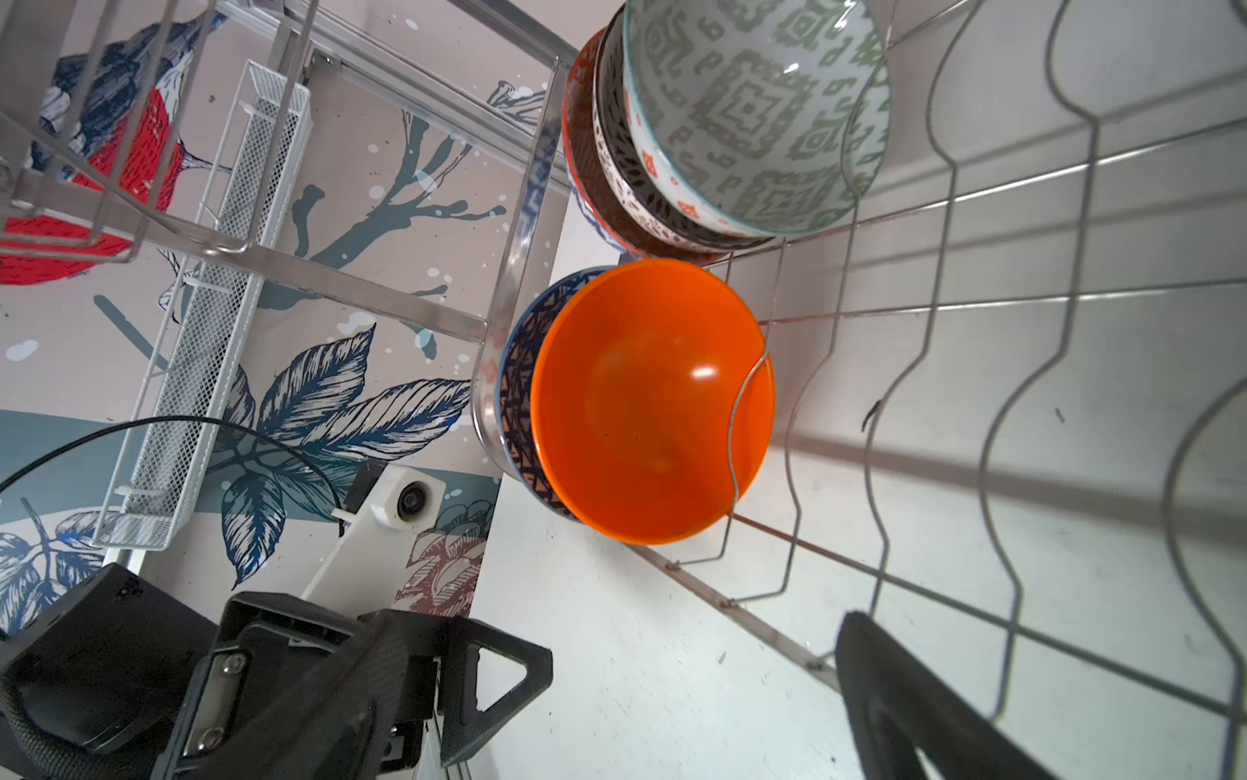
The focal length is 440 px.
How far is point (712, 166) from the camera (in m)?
0.211
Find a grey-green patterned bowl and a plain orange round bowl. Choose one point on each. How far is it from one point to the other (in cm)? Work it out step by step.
Grey-green patterned bowl: pixel (749, 114), depth: about 21.5 cm
Plain orange round bowl: pixel (648, 405), depth: about 20.9 cm
Gap across the image: about 14.2 cm
Depth gap = 21.5 - 20.9 = 0.6 cm
Total distance = sqrt(gap across the image^2 + depth gap^2) = sqrt(14.2^2 + 0.6^2) = 14.2 cm
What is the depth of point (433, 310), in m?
0.222
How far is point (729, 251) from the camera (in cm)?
20.1
